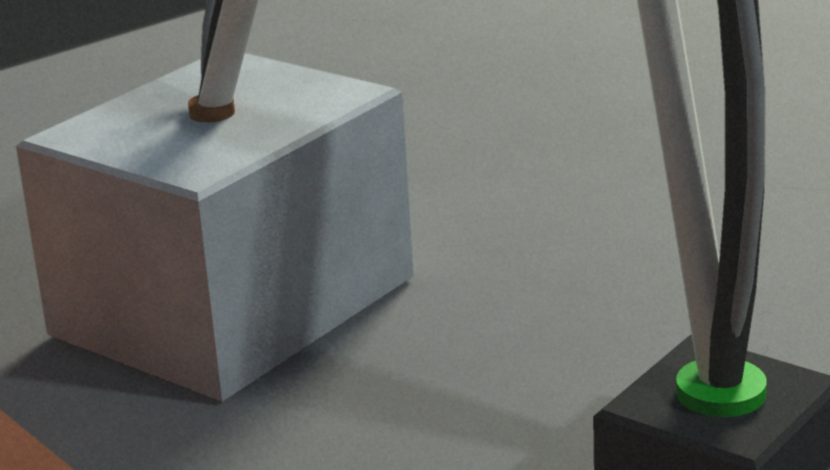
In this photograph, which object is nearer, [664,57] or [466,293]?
[664,57]

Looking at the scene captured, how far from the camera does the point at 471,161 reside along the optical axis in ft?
2.645

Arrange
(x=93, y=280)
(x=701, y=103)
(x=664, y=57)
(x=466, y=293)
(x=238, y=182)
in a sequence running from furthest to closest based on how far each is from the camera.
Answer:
(x=701, y=103) > (x=466, y=293) > (x=93, y=280) > (x=238, y=182) > (x=664, y=57)

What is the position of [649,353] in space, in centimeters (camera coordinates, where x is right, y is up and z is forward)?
(8.3, -4.2, 64.7)

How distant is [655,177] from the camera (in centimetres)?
78.0

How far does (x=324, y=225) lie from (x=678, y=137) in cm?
15.2

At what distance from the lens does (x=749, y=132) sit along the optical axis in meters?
0.528

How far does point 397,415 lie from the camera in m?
0.620

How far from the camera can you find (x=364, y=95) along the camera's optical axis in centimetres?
66.7

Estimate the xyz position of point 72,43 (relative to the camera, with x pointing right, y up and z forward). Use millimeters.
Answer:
(-681, 381, 3624)

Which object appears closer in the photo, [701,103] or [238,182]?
[238,182]

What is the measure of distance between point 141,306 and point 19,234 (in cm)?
14.7

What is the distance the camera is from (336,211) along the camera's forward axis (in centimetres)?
65.7

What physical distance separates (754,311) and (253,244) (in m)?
0.188

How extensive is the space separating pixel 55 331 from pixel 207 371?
79mm

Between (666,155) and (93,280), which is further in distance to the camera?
(93,280)

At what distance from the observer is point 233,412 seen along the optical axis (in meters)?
0.627

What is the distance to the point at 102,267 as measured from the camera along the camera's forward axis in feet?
2.110

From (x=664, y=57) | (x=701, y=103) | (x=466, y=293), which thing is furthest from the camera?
(x=701, y=103)

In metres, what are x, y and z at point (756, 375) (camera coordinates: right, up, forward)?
(0.105, -0.043, 0.562)

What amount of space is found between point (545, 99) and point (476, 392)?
0.267 metres

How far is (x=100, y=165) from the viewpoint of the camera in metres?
0.623

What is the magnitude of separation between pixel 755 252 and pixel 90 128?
24.8cm
